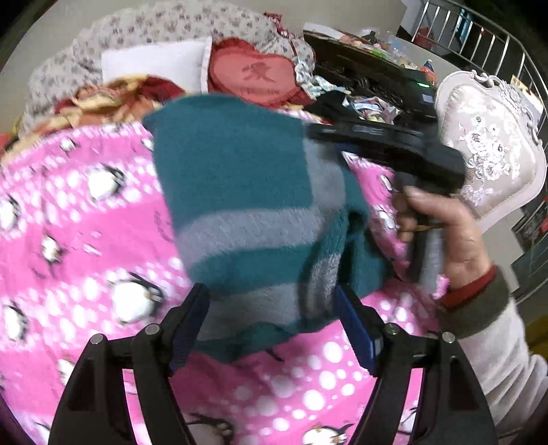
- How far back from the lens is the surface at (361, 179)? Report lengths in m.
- Approx. 0.333 metres.
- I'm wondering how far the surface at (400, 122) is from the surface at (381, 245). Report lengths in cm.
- Approx. 78.8 centimetres.
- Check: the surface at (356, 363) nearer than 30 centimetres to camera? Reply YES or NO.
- YES.
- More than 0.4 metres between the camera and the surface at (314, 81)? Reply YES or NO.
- YES.
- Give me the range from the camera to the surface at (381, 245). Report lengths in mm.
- Approx. 275 millimetres.
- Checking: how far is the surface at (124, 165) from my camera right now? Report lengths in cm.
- Approx. 19.5 centimetres.
